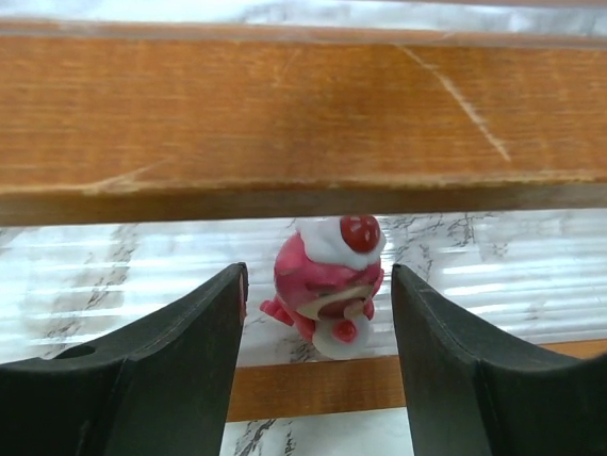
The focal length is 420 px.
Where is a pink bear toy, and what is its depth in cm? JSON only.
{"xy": [327, 267], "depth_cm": 12.5}
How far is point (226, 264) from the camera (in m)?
0.20
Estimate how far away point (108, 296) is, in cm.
18.6
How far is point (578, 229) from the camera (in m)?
0.22
